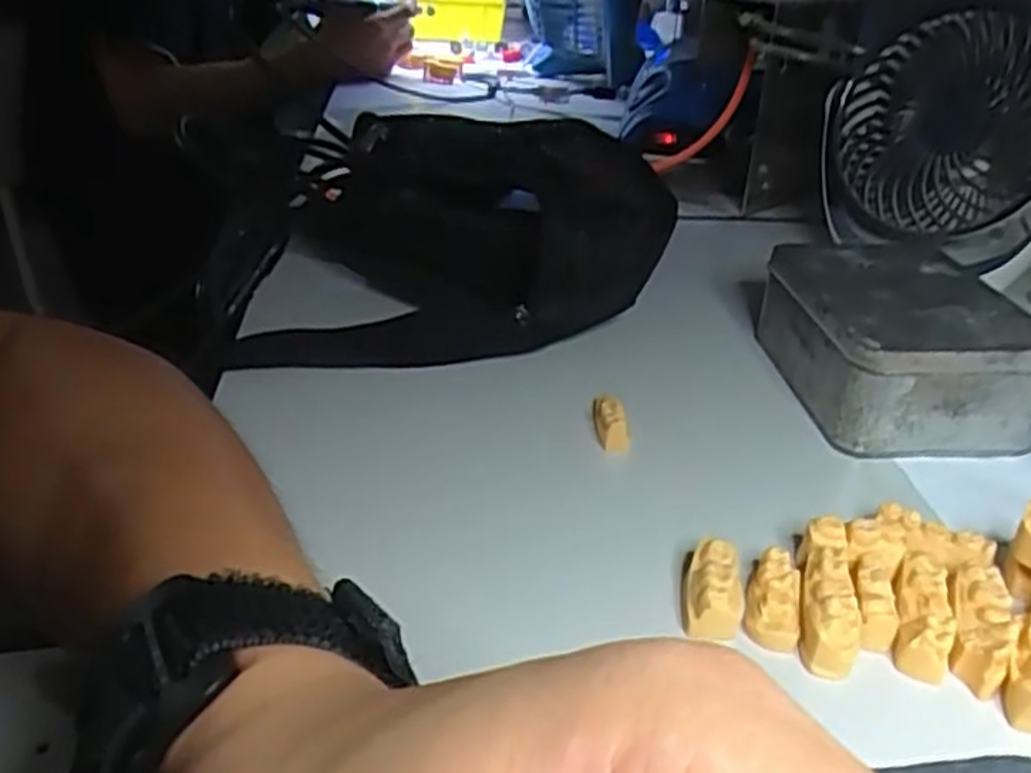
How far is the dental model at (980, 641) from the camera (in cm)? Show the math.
Edge pixels: (985, 565), (983, 700)
Real size ≈ 4.2 cm
Apparent size = √((985 − 983)² + (700 − 565)²) = 135 px
Focal length ≈ 890 px
Distance from the camera = focal length × real size ÷ apparent size = 890 × 4.2 ÷ 135 = 27.7 cm
